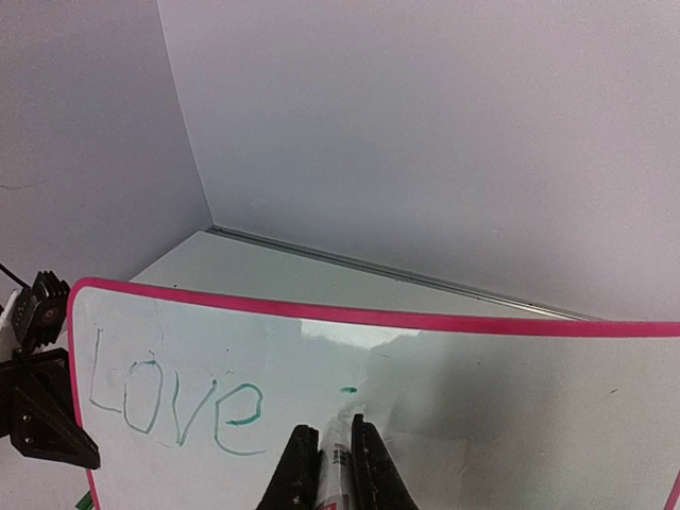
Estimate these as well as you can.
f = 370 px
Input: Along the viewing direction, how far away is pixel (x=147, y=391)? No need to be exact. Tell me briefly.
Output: Maybe 7 inches.
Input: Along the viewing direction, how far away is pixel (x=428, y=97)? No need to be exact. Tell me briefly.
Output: Maybe 17 inches.
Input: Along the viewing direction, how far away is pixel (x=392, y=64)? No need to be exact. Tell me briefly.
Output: Maybe 17 inches.
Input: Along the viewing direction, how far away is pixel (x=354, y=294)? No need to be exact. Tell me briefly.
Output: Maybe 21 inches.
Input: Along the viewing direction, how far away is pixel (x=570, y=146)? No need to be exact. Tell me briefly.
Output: Maybe 14 inches.
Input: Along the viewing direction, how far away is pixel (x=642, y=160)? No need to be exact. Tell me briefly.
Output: Maybe 12 inches.
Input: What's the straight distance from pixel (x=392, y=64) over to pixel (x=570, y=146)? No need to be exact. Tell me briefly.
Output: Around 10 inches.
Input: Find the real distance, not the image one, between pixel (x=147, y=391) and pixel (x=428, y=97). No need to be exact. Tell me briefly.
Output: About 17 inches.
